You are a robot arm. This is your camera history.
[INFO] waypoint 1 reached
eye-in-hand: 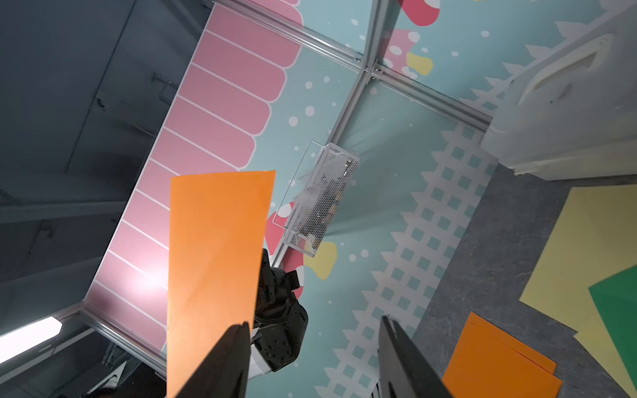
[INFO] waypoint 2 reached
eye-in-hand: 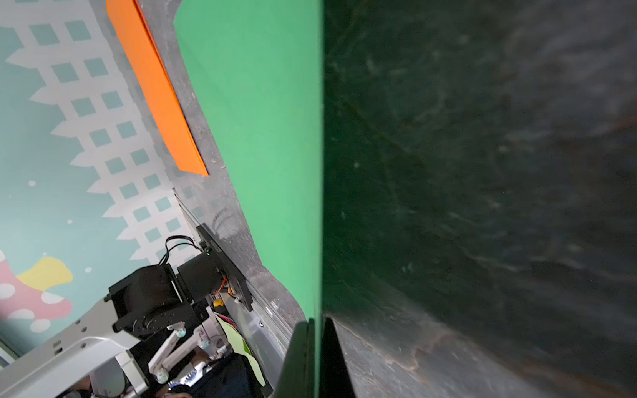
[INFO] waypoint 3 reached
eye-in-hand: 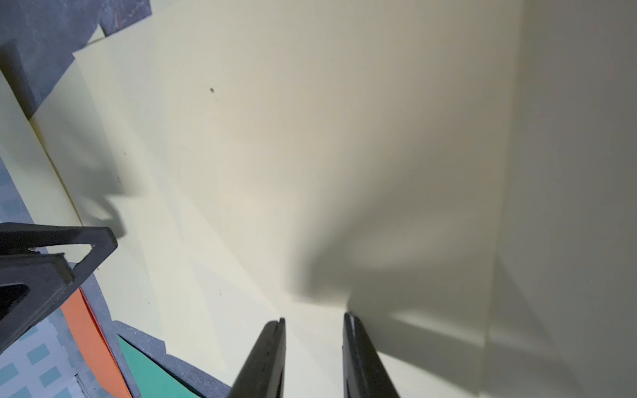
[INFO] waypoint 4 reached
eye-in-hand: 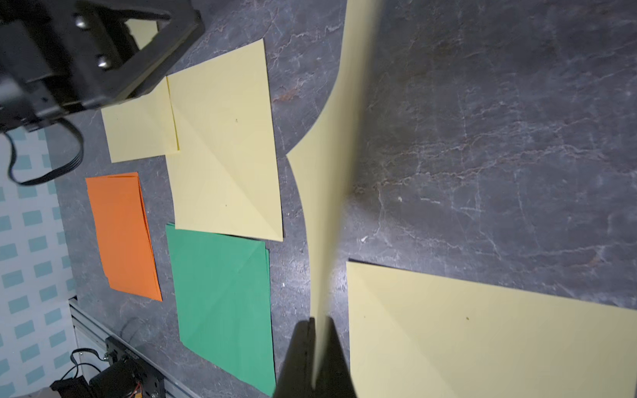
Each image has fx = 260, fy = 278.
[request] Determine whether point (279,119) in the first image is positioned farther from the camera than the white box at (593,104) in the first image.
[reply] yes
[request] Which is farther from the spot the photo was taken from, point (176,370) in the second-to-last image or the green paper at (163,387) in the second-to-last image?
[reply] The green paper at (163,387) in the second-to-last image is the more distant one.
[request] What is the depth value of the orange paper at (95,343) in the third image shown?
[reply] Roughly 348 millimetres from the viewpoint.
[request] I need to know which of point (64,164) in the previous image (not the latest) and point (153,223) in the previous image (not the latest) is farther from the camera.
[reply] That would be point (64,164) in the previous image (not the latest).
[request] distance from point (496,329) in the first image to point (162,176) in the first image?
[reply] ~913 millimetres
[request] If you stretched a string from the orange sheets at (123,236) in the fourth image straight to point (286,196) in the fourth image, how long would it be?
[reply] Close to 368 millimetres.
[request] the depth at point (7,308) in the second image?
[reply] Depth: 505 millimetres.
